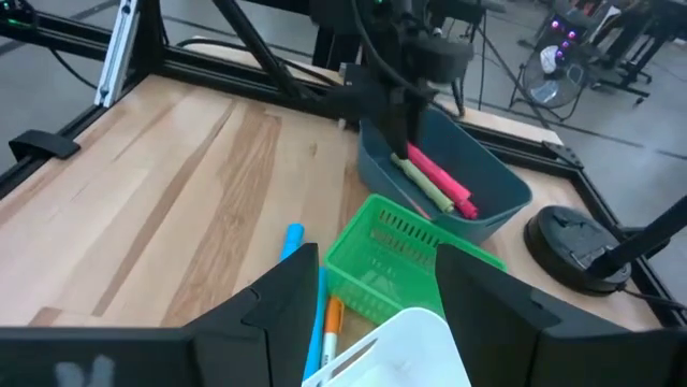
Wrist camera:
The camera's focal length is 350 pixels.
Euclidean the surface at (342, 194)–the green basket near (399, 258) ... 11 centimetres
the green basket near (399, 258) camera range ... 38 centimetres
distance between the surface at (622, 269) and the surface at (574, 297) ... 8 centimetres
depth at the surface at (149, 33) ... 49 centimetres
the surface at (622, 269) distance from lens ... 42 centimetres
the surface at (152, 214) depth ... 35 centimetres
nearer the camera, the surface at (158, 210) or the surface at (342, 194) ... The surface at (158, 210)
